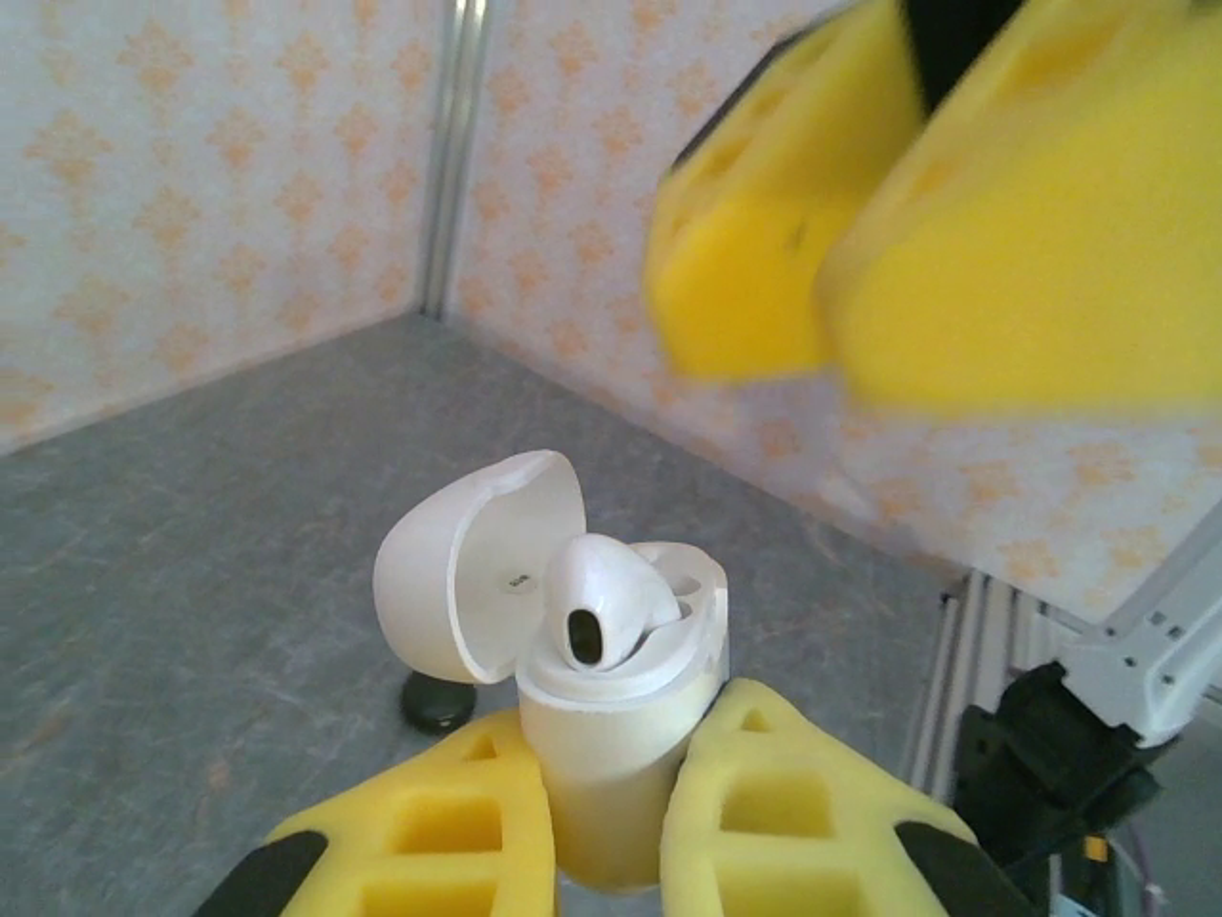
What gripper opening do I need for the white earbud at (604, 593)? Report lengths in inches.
about 0.5 in

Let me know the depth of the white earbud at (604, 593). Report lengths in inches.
about 3.0 in

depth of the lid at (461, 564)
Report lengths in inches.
about 3.2 in

